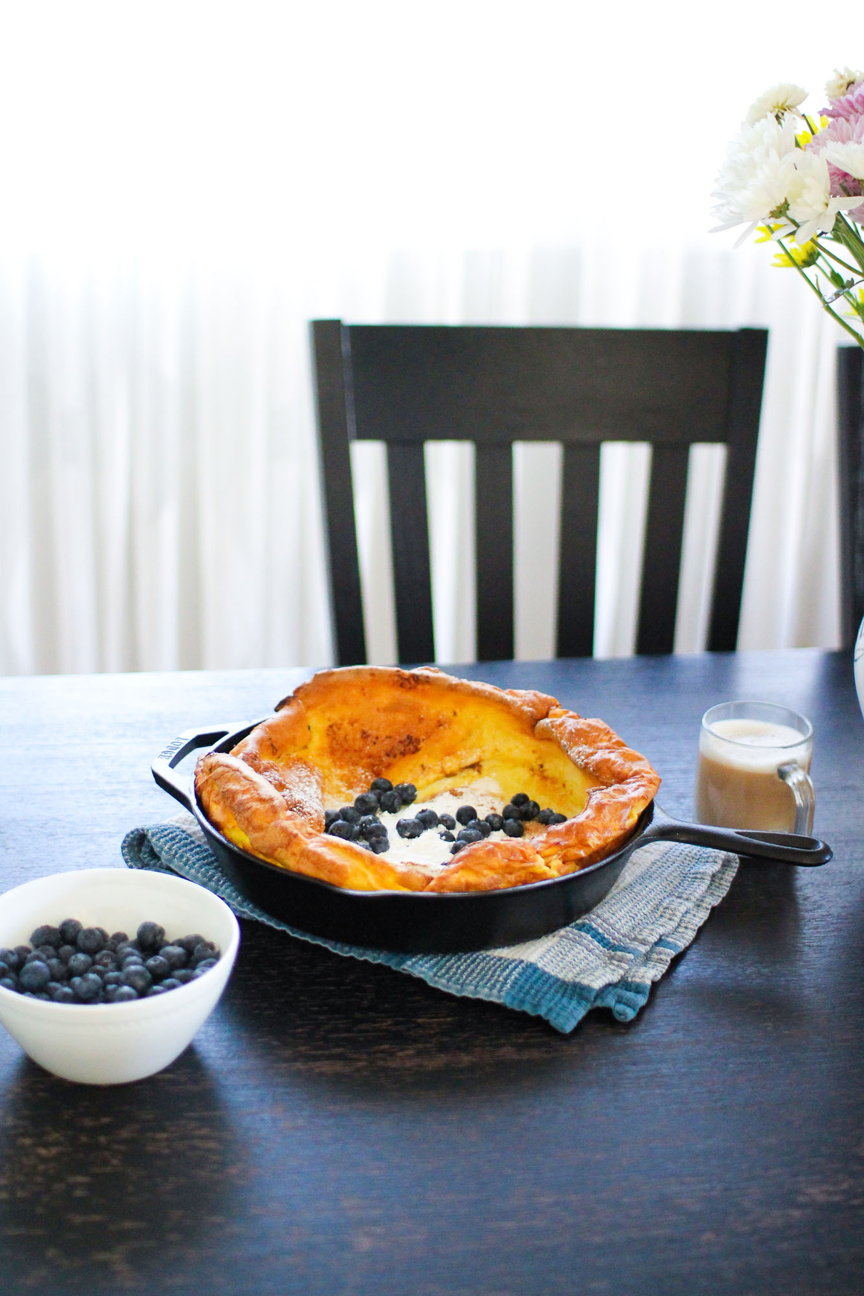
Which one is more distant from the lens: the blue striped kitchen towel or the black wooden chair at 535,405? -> black wooden chair
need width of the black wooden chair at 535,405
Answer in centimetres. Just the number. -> 42.2
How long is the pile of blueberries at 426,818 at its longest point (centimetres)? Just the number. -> 15.5
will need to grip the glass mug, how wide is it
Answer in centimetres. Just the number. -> 9.0
